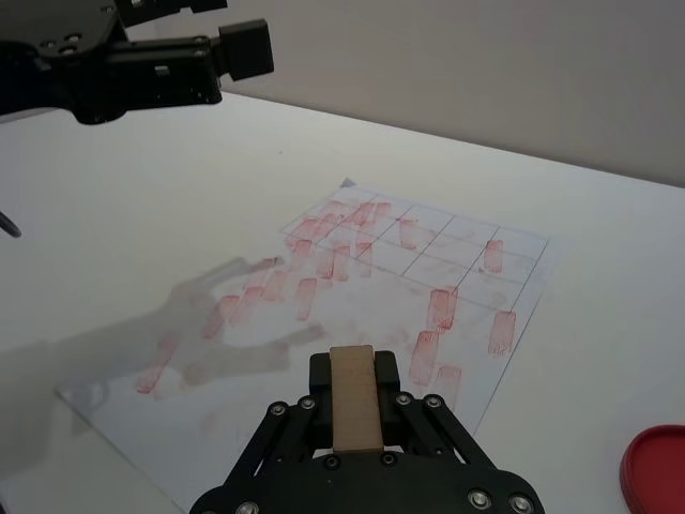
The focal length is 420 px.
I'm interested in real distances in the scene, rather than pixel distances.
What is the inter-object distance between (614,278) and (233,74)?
0.274m

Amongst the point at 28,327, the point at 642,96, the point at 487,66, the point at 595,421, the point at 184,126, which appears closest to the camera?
the point at 595,421

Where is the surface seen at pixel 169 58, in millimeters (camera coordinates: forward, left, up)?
(153, 63, 73)

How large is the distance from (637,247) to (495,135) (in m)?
0.201

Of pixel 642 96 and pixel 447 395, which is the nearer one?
pixel 447 395

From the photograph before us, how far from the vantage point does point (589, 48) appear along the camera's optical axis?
1.195ft

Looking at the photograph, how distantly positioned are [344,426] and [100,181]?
421 mm

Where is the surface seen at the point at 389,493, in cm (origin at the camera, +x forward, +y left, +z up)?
(9.8, -1.1, -5.5)

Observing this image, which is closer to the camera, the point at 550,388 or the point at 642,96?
the point at 550,388

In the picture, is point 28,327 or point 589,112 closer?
point 28,327

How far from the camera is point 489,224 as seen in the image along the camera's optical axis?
1.133ft

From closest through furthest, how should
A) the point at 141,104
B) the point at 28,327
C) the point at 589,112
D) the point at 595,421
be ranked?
the point at 141,104 < the point at 595,421 < the point at 28,327 < the point at 589,112

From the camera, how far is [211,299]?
0.285 metres

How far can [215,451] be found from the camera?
7.78 inches

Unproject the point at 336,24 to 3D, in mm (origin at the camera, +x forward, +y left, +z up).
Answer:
(503, 6, 280)

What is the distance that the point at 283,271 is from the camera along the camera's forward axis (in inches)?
12.08

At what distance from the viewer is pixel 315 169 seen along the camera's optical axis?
1.438 ft

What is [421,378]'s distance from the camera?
229mm

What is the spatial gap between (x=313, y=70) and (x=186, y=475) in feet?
1.671

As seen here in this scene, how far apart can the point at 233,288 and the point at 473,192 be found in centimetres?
23.1

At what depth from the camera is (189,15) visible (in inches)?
25.03

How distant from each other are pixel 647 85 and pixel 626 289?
0.194 meters

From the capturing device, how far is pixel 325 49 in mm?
531
